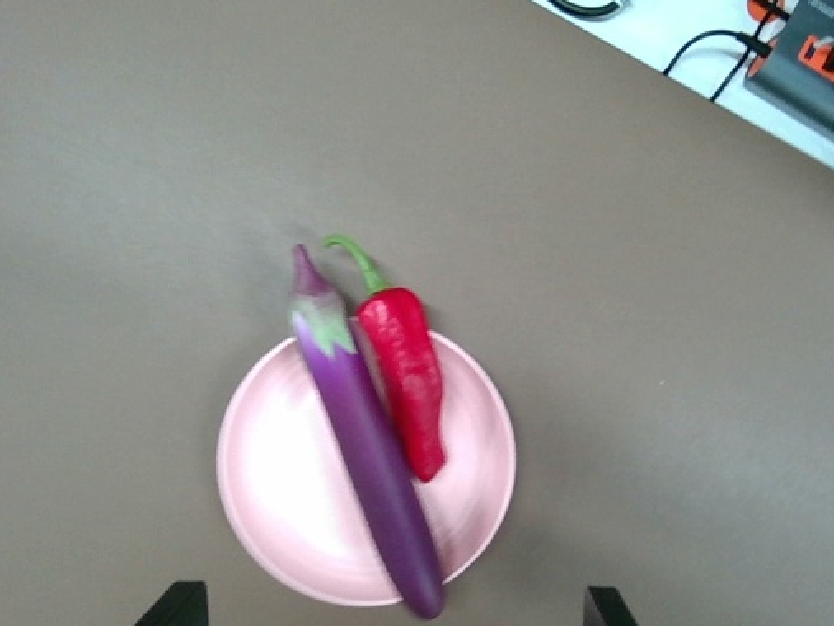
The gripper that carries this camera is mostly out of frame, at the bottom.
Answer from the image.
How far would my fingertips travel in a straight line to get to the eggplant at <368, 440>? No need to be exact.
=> 240 mm
